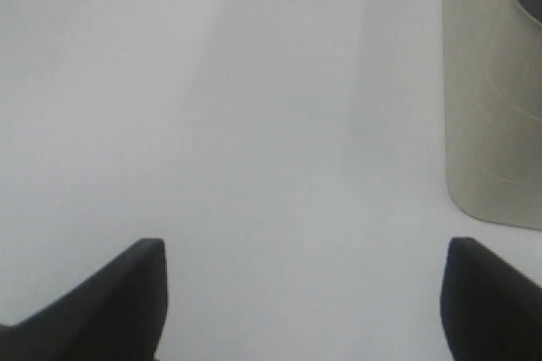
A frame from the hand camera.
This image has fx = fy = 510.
Horizontally, the beige bin at (x=527, y=119) is offset from the gripper to the right.
The remaining forward travel before the fingers are even with the beige bin at (x=527, y=119) is 18.4 cm.
